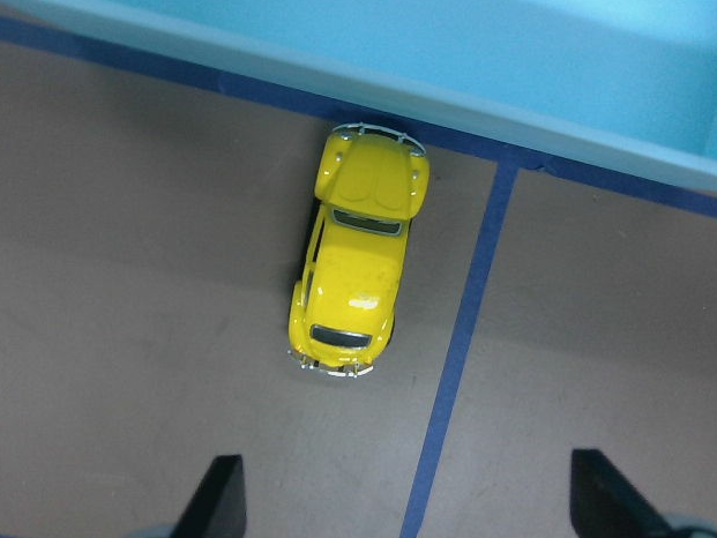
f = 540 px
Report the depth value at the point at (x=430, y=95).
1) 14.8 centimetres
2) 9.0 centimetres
1) 14.8 centimetres
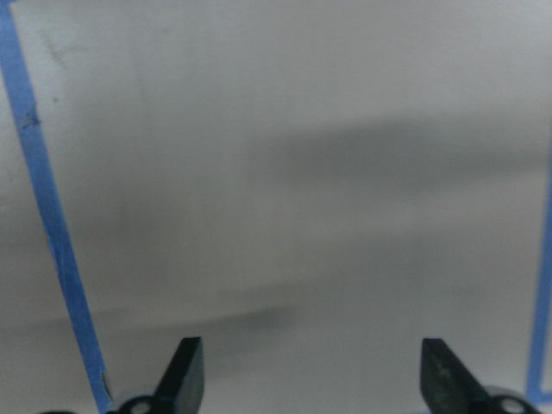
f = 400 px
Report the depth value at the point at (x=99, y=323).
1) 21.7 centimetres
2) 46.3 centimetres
1) 21.7 centimetres
